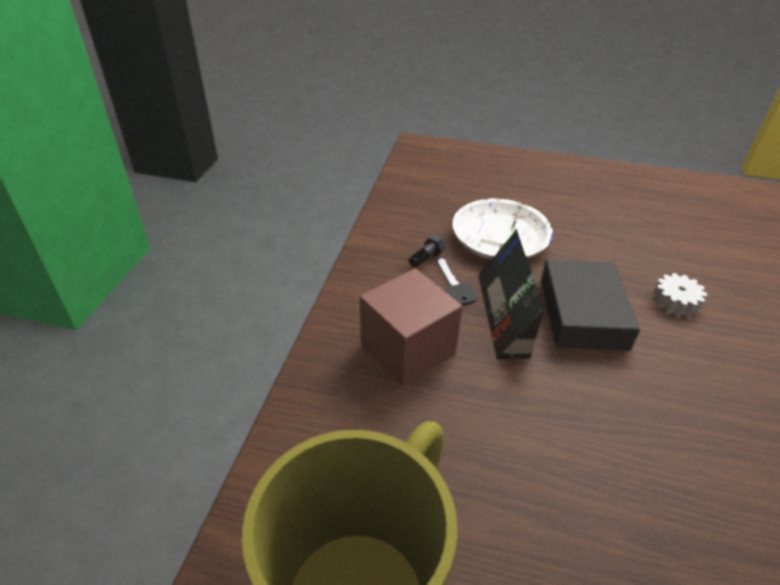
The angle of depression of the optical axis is 42 degrees.
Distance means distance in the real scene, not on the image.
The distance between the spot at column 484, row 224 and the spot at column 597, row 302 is 13.7 cm.
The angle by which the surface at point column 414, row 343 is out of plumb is 0 degrees.
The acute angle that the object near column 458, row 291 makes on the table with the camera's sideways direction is 73 degrees.
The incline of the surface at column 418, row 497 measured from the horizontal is 89 degrees.
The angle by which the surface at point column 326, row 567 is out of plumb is 90 degrees.
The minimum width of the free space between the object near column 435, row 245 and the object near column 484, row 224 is 1.3 cm.
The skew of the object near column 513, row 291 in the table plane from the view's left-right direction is 88 degrees.
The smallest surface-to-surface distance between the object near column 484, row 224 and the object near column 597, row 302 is 1.9 cm.
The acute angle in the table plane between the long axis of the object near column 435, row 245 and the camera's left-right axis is 51 degrees.
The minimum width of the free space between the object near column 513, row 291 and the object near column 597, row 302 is 2.0 cm.
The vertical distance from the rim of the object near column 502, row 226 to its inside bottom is 1.0 cm.
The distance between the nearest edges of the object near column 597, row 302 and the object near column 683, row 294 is 3.1 cm.
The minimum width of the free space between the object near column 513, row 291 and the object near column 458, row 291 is 0.5 cm.
